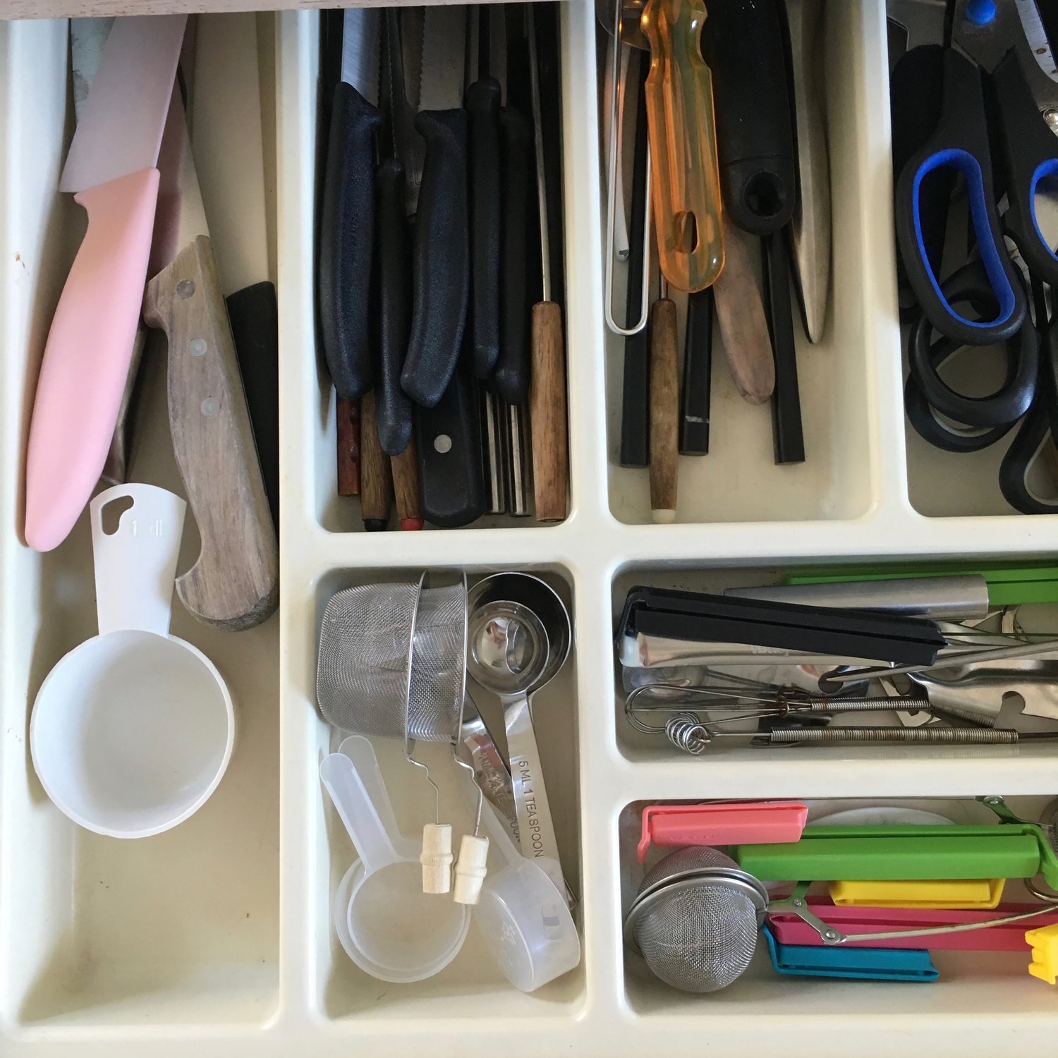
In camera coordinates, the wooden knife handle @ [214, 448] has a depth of 46.0 centimeters.
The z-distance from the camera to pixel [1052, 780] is 44.7 centimeters.
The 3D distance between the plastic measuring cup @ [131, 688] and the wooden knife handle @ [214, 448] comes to 8.8 centimeters.
